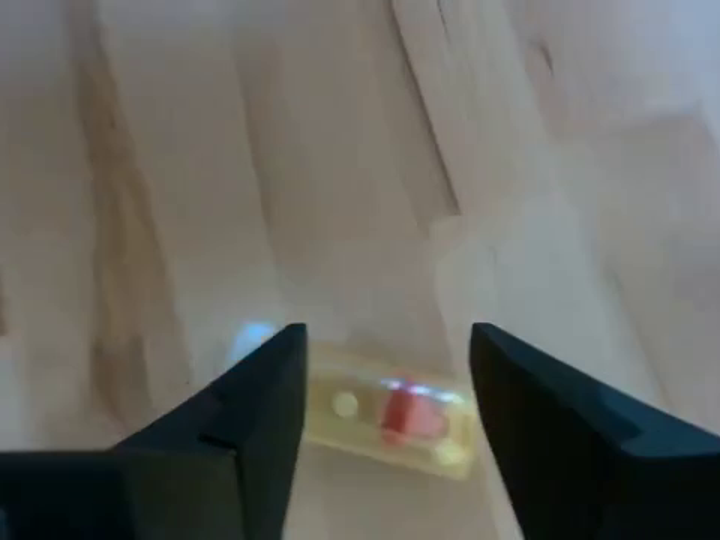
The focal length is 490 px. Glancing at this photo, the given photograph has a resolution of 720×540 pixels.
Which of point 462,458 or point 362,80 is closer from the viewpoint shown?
point 462,458

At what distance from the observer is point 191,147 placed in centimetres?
15.8

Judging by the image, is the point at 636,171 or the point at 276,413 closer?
the point at 276,413

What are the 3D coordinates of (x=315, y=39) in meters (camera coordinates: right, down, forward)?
(-0.015, -0.077, 0.161)

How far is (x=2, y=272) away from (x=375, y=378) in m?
0.128

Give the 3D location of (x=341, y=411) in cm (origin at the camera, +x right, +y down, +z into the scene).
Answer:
(-0.5, 4.1, 13.9)

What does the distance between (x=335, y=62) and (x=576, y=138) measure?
80 mm

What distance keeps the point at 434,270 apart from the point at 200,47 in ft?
0.363

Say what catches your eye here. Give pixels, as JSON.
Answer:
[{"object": "clear bottle", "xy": [387, 419]}]

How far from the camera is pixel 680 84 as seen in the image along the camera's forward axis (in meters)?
0.147

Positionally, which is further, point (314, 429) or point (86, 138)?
point (86, 138)

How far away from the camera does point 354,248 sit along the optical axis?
147mm

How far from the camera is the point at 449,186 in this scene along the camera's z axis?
0.148 m

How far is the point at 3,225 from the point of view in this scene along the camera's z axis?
159mm

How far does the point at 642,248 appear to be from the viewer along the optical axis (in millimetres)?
139

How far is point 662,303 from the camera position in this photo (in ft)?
0.447

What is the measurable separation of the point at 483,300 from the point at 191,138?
107mm

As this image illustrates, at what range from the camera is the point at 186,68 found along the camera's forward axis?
6.44 inches
